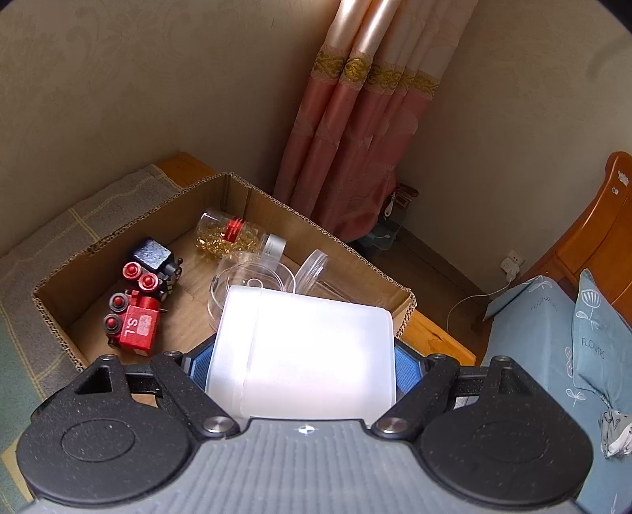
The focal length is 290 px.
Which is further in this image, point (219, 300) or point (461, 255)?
point (461, 255)

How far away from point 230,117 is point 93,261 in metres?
0.397

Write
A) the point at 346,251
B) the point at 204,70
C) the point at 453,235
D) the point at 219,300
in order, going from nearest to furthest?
the point at 219,300
the point at 346,251
the point at 204,70
the point at 453,235

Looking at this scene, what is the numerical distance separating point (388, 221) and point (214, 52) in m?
0.897

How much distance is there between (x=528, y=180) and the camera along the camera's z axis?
871mm

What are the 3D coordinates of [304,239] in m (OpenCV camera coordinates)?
(-0.003, -0.034, 0.313)

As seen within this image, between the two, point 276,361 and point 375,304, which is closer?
point 276,361

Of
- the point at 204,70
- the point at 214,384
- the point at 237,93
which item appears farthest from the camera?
the point at 237,93

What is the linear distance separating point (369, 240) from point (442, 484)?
3.452 feet

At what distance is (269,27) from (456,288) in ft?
4.221

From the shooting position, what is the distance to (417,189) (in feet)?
3.885

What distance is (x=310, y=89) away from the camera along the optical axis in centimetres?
51.8

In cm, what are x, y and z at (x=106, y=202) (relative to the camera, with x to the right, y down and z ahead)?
(-27.0, -9.2, 32.0)

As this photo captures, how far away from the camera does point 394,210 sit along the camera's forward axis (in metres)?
1.129

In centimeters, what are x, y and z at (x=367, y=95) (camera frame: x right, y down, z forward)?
(12.8, -37.7, 54.3)

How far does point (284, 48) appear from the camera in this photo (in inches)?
17.45

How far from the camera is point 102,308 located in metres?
0.231

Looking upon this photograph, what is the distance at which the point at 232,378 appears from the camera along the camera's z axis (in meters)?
0.101

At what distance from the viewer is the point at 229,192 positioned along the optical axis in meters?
0.327

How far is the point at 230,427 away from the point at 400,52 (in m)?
0.688

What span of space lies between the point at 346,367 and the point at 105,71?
0.395 m

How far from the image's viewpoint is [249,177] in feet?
2.248
